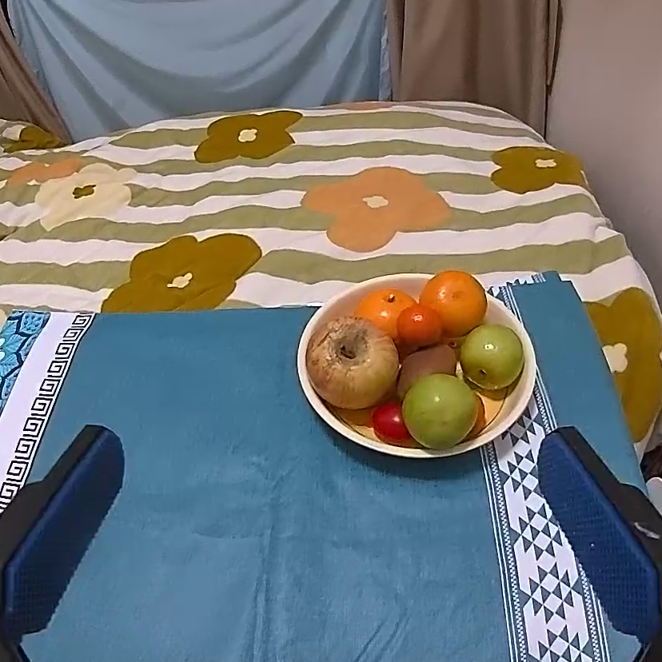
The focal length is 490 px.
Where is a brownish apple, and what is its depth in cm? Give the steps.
Pixel: (352, 363)
Endpoints: (305, 356), (398, 372)
Apparent span = √((398 - 305)² + (372 - 356)²) = 94 px
Actual span ≈ 7.1 cm
Depth = focal length × actual span / apparent span = 490 × 7.1 / 94 = 37.0 cm
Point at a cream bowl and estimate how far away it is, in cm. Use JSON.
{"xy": [524, 403], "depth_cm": 35.2}
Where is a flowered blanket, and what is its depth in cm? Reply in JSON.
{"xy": [248, 203], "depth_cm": 99.9}
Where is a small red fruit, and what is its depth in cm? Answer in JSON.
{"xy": [392, 423], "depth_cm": 35.9}
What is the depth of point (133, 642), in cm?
25.6
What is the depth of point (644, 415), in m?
0.598
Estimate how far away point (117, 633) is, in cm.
26.1
